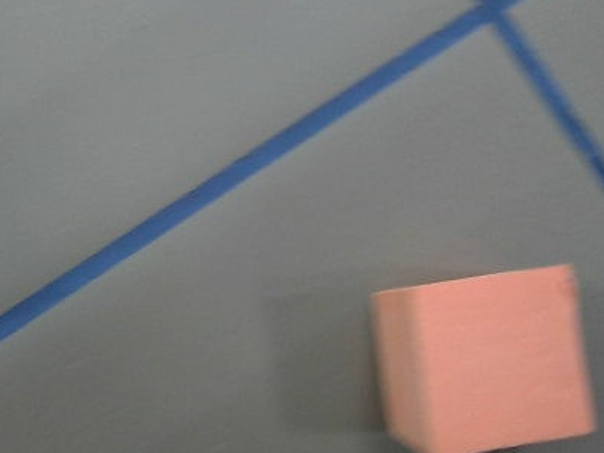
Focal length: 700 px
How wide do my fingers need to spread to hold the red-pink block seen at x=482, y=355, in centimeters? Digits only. 7.7
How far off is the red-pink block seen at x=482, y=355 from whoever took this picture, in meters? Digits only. 0.247
